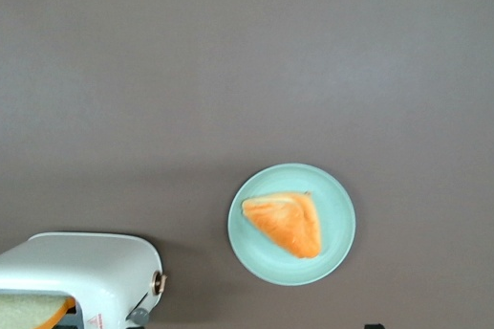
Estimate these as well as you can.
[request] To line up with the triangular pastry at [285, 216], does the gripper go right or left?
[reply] Right
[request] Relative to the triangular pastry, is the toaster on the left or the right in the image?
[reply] Left
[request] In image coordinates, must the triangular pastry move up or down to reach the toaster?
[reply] Down
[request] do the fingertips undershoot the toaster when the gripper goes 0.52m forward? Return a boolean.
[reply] False
